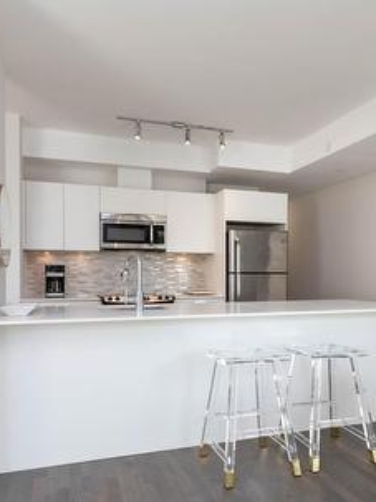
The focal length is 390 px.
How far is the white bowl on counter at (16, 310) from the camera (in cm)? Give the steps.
Edge pixels: (0, 309), (35, 309)
Real size ~ 22.9 cm
Size in pixels = 35 - 0 = 35 px
Depth = focal length * real size / size in pixels = 390 * 22.9 / 35 = 255.2 cm
